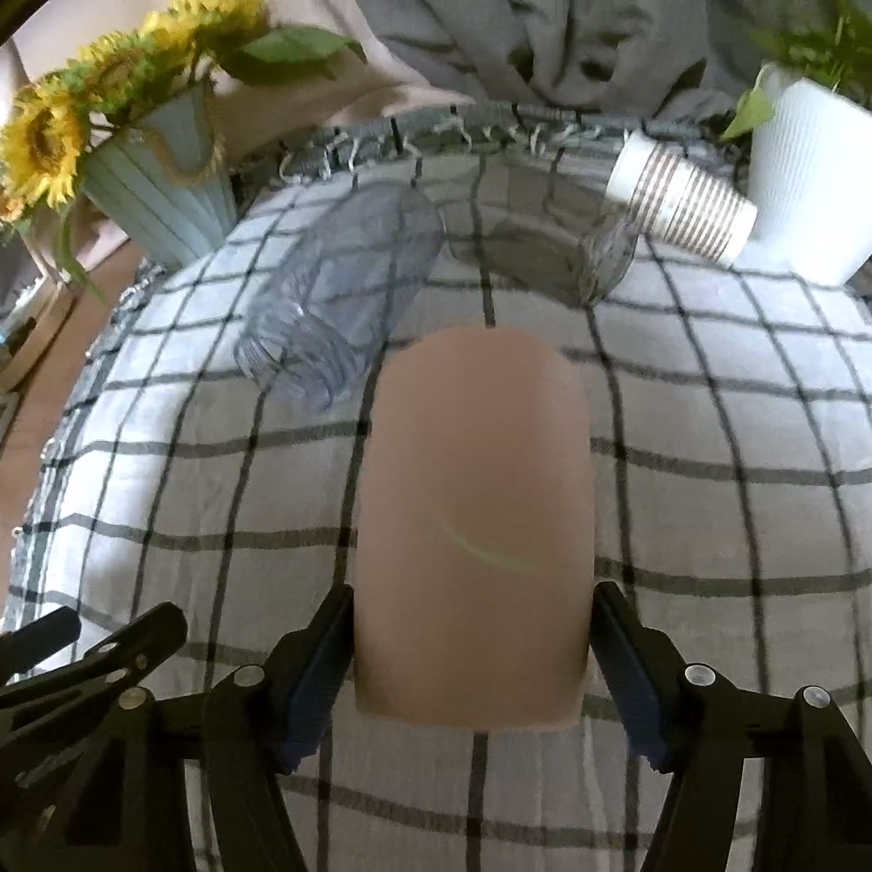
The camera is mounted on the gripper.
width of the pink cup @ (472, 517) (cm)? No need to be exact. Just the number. 6
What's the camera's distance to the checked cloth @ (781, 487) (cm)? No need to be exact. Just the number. 16
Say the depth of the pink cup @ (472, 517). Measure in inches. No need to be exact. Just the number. 4
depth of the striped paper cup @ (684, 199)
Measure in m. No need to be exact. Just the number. 0.20
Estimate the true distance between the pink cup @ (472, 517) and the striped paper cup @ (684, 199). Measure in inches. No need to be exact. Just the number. 10
